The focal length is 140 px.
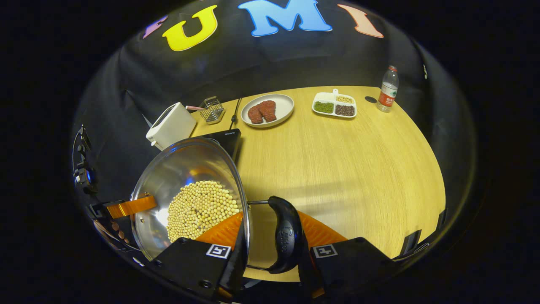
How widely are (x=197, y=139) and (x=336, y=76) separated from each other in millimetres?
704

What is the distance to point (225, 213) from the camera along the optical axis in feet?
0.568

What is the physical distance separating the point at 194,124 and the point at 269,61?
1.663 feet

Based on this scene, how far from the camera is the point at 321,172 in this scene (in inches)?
12.02

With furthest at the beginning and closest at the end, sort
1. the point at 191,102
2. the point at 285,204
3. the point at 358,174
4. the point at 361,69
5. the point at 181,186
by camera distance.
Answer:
1. the point at 191,102
2. the point at 361,69
3. the point at 358,174
4. the point at 181,186
5. the point at 285,204

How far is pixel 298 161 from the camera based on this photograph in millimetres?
343

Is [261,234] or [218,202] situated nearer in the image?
[218,202]

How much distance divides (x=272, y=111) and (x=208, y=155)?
357 mm

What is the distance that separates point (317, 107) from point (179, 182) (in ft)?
1.609

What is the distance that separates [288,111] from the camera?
0.475 meters

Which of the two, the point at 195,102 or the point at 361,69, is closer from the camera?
the point at 361,69

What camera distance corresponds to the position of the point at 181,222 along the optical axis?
17.2 centimetres

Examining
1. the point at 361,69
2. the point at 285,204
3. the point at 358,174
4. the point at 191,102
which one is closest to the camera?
the point at 285,204

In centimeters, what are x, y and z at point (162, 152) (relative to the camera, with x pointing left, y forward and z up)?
(20.6, 19.6, 0.6)

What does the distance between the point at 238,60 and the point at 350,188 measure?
0.717 metres

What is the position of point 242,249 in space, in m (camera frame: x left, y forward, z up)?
(0.020, 0.072, -0.076)

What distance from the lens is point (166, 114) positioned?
1.504 ft

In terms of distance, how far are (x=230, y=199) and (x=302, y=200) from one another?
0.162m

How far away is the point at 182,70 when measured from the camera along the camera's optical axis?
18.43 inches

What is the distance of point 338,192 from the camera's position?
26.3 centimetres

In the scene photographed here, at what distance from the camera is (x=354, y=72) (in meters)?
0.472

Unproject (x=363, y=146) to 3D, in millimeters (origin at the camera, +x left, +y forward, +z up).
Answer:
(-258, 313, 28)
